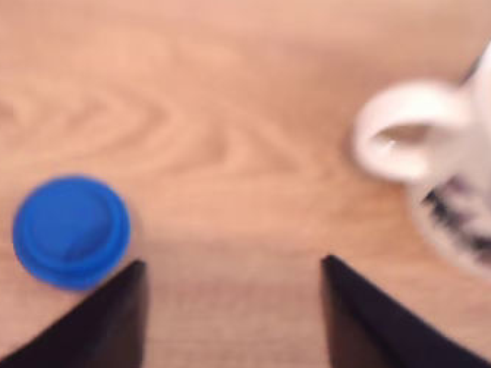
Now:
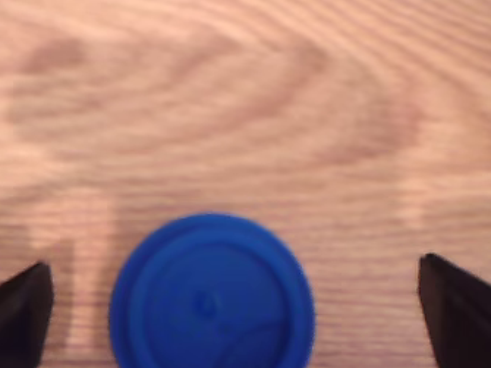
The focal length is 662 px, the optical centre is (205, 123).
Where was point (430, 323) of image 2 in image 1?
on the gripper
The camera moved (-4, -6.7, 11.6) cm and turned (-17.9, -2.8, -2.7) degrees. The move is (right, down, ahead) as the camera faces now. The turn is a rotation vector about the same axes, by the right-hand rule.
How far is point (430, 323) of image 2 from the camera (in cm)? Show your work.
Same point in image 1: it moves with the camera, so can't triangulate
Depth ≈ 12.6 cm
